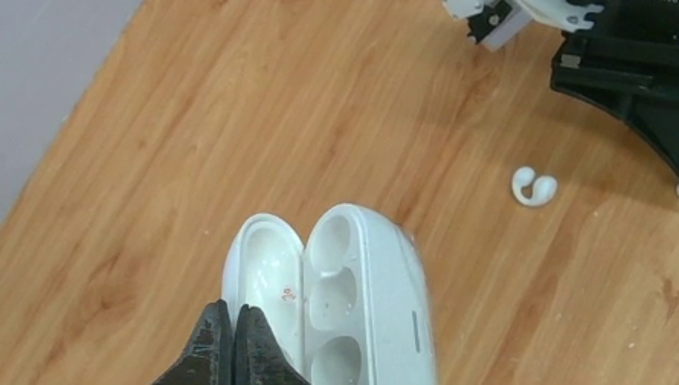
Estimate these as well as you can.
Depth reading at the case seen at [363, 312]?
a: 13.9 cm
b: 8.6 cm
a: 13.9 cm
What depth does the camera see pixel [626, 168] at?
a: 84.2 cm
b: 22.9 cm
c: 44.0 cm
c: 44.0 cm
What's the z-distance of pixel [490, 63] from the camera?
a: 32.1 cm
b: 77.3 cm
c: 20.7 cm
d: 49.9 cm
d: 49.9 cm
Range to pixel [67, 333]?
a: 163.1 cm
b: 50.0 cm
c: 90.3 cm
b: 50.0 cm
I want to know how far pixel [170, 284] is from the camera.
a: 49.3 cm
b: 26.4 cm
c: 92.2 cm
a: 49.3 cm
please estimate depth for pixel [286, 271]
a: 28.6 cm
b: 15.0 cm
b: 15.0 cm
